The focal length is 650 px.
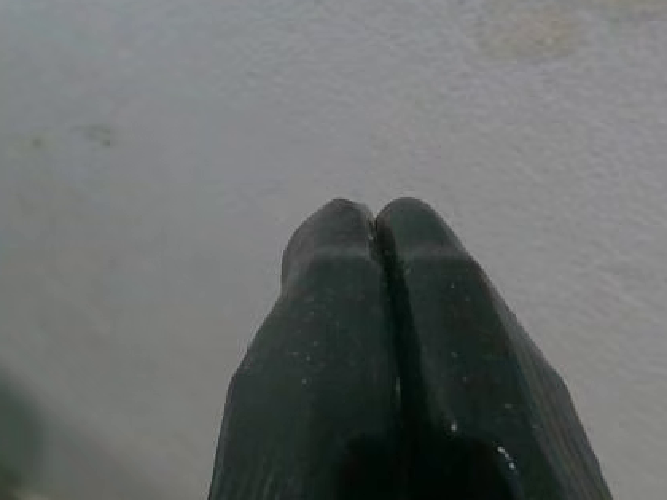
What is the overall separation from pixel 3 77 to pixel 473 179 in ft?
1.206

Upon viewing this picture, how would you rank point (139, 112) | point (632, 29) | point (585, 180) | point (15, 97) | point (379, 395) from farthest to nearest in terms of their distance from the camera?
point (15, 97) > point (139, 112) > point (585, 180) > point (632, 29) > point (379, 395)

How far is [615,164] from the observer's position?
0.823 feet

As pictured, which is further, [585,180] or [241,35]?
[241,35]

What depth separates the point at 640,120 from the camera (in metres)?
0.237

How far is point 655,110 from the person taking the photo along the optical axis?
233 millimetres

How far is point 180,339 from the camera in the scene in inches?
19.70

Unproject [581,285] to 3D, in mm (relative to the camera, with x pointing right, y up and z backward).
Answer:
(107, -15, -286)

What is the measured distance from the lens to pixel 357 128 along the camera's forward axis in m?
0.308

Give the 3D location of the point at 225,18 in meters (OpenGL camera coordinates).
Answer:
(-0.056, 0.119, -0.319)

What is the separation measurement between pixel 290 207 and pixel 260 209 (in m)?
0.024

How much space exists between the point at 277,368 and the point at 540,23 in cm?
21.7

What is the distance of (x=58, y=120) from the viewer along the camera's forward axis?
44.8 centimetres

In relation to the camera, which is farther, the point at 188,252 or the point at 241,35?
the point at 188,252

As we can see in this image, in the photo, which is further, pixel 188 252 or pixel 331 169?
pixel 188 252

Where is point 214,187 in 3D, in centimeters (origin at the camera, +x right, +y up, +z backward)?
(-7.4, 3.9, -39.0)

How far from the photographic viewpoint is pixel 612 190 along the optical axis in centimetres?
25.7

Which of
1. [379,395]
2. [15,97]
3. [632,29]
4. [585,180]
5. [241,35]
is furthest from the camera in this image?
[15,97]

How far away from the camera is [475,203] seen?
29.3 centimetres

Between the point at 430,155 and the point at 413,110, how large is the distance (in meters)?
0.022

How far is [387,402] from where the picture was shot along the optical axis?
6.2cm

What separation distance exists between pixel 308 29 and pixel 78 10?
172mm

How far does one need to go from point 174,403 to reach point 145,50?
0.315 m
